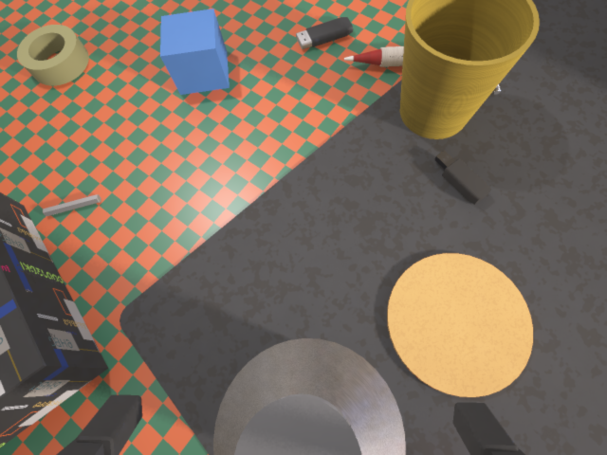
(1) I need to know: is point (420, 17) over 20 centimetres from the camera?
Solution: Yep
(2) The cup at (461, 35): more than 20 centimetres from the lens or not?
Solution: Yep
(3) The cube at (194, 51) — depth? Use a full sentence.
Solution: In this image, the depth of the cube at (194, 51) is roughly 28.7 centimetres.
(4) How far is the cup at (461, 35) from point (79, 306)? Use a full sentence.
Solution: A string stretched from the cup at (461, 35) to point (79, 306) would measure 32.7 centimetres.
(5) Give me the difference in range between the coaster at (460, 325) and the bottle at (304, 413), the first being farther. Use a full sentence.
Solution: Relative to the camera, the coaster at (460, 325) is deeper than the bottle at (304, 413) by 14.7 centimetres.
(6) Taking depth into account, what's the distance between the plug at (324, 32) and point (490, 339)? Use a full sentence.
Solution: The segment joining the plug at (324, 32) and point (490, 339) has a length of 27.3 centimetres.
